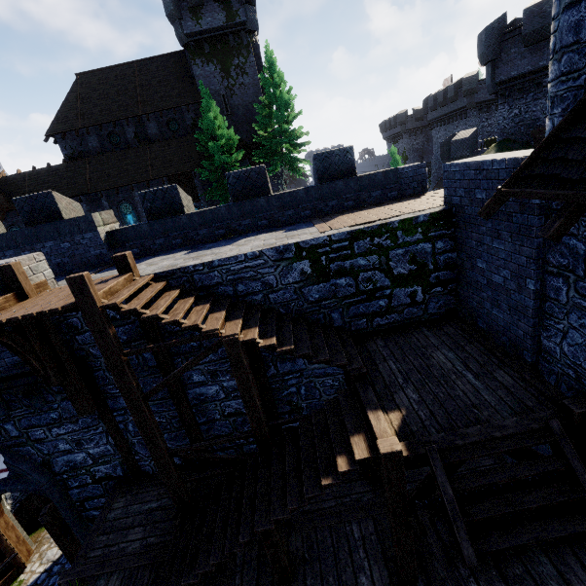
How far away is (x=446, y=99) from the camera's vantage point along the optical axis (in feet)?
124

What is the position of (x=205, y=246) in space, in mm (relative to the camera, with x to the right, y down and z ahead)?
(-2726, -1471, 9861)

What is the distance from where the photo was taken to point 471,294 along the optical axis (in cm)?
742

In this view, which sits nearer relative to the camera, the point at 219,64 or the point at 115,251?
the point at 115,251

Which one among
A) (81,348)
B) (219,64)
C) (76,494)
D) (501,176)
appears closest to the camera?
(501,176)

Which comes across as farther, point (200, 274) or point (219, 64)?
point (219, 64)

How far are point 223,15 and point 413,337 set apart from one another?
33.9 m

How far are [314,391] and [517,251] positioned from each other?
5992 millimetres

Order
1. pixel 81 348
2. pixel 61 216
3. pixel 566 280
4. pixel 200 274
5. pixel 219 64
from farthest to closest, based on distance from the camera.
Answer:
pixel 219 64 > pixel 61 216 > pixel 81 348 > pixel 200 274 > pixel 566 280

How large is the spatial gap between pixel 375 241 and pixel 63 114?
122 feet

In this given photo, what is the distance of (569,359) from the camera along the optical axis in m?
5.07

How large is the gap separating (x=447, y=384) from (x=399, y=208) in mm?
4870

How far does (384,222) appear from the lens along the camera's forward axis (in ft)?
24.8

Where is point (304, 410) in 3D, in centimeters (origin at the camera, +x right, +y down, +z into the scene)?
(34, 340, 913)

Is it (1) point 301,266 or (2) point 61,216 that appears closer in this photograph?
(1) point 301,266

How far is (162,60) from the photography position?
102 feet

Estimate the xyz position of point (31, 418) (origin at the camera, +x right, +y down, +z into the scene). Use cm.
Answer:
(-718, 343, 883)

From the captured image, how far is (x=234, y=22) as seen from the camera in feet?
90.7

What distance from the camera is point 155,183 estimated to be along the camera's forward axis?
29.9m

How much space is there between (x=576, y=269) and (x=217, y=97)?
1329 inches

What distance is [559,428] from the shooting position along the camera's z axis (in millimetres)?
4546

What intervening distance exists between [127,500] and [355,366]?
774cm

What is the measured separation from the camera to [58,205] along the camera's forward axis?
10.5 metres
